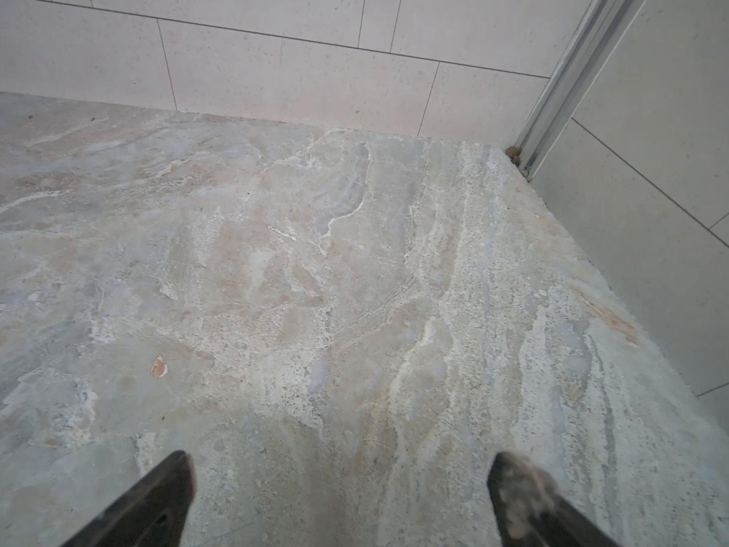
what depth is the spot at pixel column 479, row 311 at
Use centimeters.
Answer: 23.5 centimetres
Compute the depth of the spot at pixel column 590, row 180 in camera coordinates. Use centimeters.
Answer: 38.6 centimetres
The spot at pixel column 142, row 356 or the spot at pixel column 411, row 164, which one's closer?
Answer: the spot at pixel column 142, row 356
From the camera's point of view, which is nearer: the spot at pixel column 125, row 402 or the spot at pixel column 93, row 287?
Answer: the spot at pixel column 125, row 402
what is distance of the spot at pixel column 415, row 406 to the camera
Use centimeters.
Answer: 17.6 centimetres
